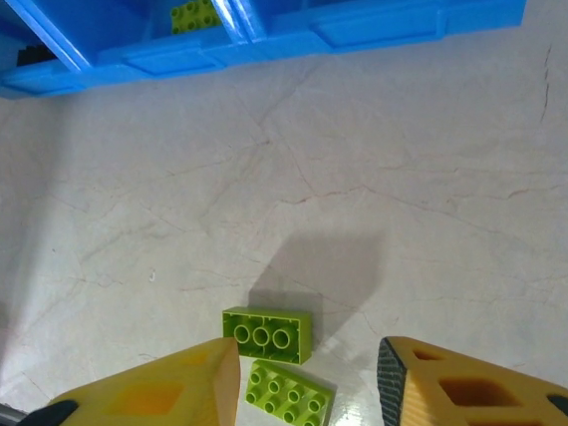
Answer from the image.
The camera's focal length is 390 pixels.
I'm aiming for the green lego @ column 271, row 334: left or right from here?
left
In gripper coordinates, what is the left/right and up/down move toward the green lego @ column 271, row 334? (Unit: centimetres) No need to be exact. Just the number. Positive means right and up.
[-2, -13]
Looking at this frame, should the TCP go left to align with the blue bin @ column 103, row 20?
yes
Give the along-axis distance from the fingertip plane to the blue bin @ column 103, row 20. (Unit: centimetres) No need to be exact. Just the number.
27
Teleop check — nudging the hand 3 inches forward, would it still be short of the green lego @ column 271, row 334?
yes
